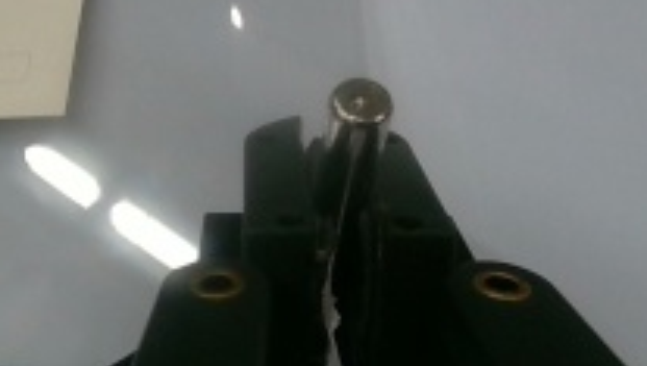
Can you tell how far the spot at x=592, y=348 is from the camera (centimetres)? 6.7 cm or so.
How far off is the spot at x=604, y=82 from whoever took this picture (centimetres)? Close to 16.9 cm.
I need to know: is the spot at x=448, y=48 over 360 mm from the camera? nope
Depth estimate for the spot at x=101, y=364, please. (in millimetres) Estimated at 123 mm.
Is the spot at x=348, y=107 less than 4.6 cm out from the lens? nope
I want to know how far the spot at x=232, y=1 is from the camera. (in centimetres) About 17.8 cm from the camera.
